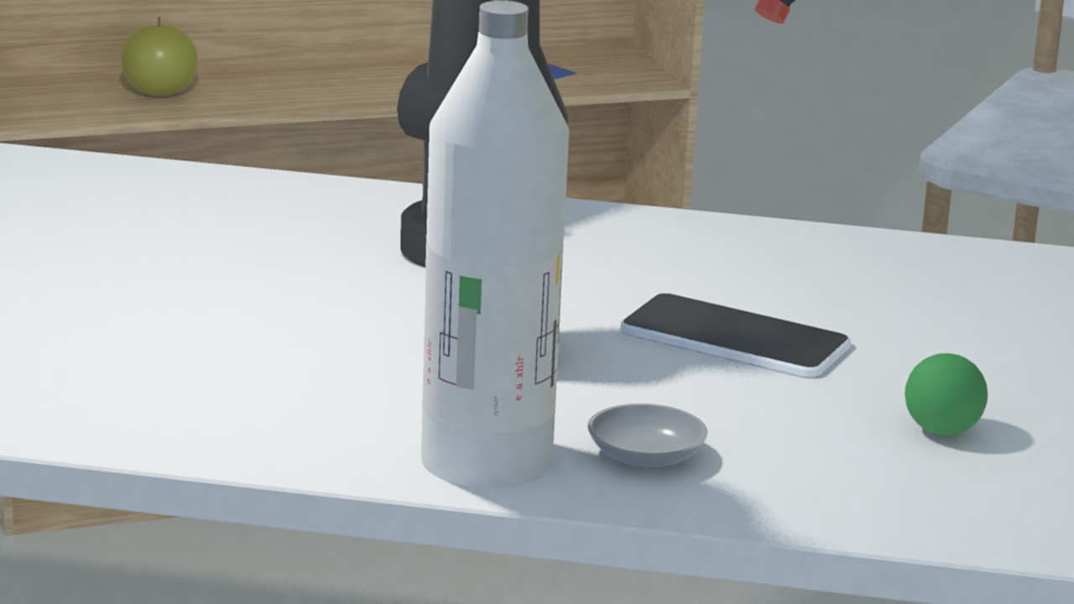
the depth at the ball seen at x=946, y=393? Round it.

About 1.8 metres from the camera.

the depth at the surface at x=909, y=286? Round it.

About 2.1 metres from the camera.

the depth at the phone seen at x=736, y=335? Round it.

About 1.9 metres from the camera.

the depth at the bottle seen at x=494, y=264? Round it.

About 1.6 metres from the camera.

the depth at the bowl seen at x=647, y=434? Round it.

About 1.8 metres from the camera.

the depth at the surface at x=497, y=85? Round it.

About 1.6 metres from the camera.

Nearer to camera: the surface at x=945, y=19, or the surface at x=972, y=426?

The surface at x=972, y=426 is nearer the lens.

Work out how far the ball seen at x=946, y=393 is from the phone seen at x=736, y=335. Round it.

The distance is about 0.2 metres.

